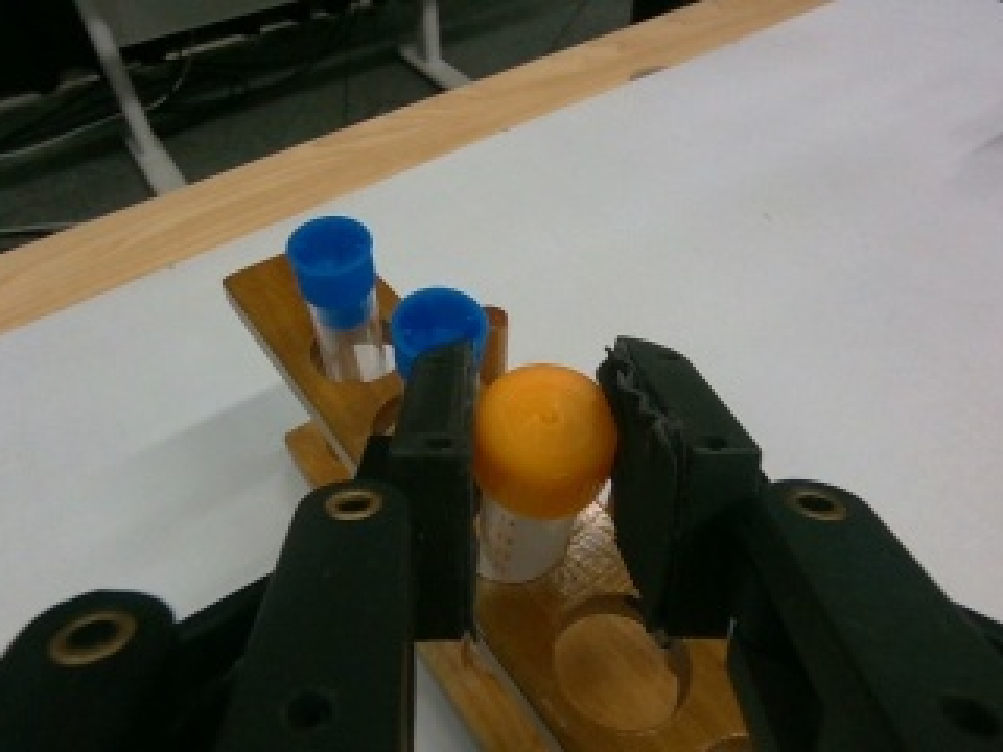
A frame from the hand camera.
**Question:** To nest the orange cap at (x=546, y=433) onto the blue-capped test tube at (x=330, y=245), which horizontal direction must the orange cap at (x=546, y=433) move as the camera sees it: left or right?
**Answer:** Left

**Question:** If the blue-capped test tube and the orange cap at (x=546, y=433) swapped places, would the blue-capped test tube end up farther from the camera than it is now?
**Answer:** No

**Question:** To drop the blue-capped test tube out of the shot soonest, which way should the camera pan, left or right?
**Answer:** Right

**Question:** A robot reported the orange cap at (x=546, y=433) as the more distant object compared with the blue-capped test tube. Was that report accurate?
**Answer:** No

